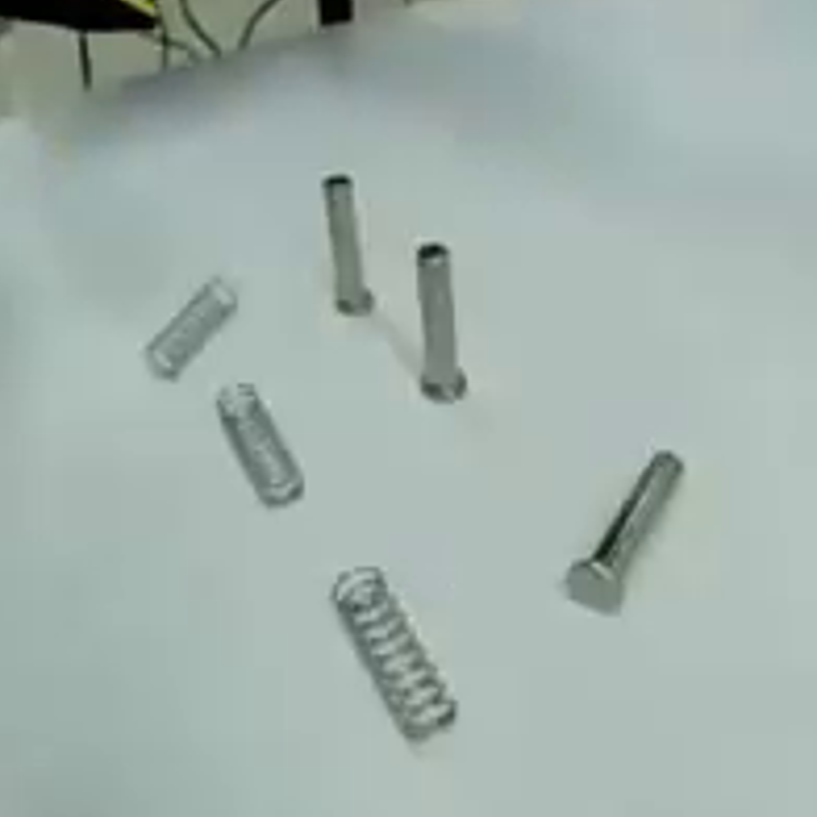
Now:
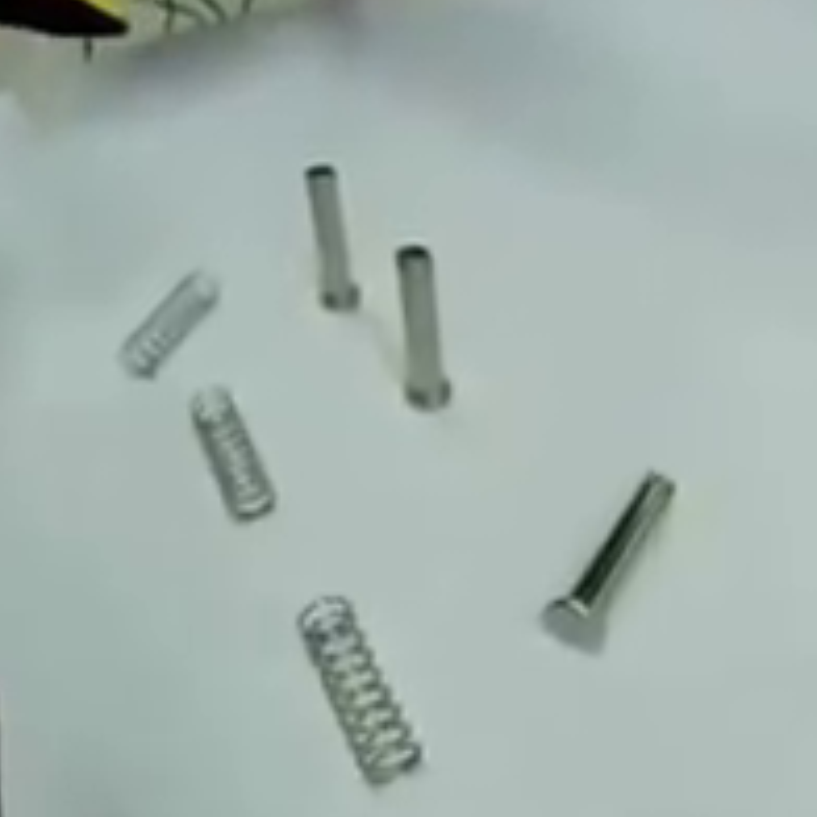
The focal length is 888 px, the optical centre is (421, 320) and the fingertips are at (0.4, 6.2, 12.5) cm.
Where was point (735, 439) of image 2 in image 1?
[737, 422]
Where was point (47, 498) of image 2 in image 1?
[78, 488]
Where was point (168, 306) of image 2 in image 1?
[190, 312]
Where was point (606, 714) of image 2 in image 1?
[629, 671]
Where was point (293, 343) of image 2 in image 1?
[312, 345]
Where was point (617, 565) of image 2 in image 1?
[632, 532]
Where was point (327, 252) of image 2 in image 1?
[342, 259]
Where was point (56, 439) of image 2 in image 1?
[81, 438]
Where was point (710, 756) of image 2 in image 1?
[729, 706]
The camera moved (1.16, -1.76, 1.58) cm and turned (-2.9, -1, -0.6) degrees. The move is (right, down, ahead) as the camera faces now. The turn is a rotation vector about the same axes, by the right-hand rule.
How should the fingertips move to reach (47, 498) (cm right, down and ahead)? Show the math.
In image 1: (78, 488)
Lens distortion: significant, but it mostly cancels in the depth
Corrected for the turn = (78, 488) rotated by (2.9, 1, 0.6) degrees = (97, 437)
Disparity in y = 437 - 498 = -61 px
Pixels from centre = 437 - 320 = 117 px
Depth = (focal length × move down - pixels from centre × move ahead) / disparity = (888 × (-1.76) - 117 × 1.58) / (-61) = (-1562.88 - 184.86) / (-61) = -1747.74 / (-61) = 28.7 cm
Right of the camera ≈ -13.1 cm
Down from the camera ≈ 6.2 cm
From the fingertips = (right, down, depth) - fingertips = (-13.1, 6.2, 28.7) - (0.4, 6.2, 12.5) = (-13.5, 0.0, 16.2) cm
Would closing now pinch that exact spot? no
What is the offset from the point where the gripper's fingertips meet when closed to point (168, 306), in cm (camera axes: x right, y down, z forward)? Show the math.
In image 1: (190, 312)
Lens distortion: small
Corrected for the turn = (190, 312) rotated by (2.9, 1, 0.6) degrees = (206, 265)
Disparity in y = 265 - 306 = -41 px
Pixels from centre = 265 - 320 = -55 px
Depth = (focal length × move down - pixels from centre × move ahead) / disparity = (888 × (-1.76) - (-55) × 1.58) / (-41) = (-1562.88 - (-86.9)) / (-41) = -1475.98 / (-41) = 36.0 cm
Right of the camera ≈ -10.5 cm
Down from the camera ≈ -0.6 cm
From the fingertips = (right, down, depth) - fingertips = (-10.5, -0.6, 36.0) - (0.4, 6.2, 12.5) = (-10.9, -6.8, 23.5) cm
Would closing now pinch that exact spot? no
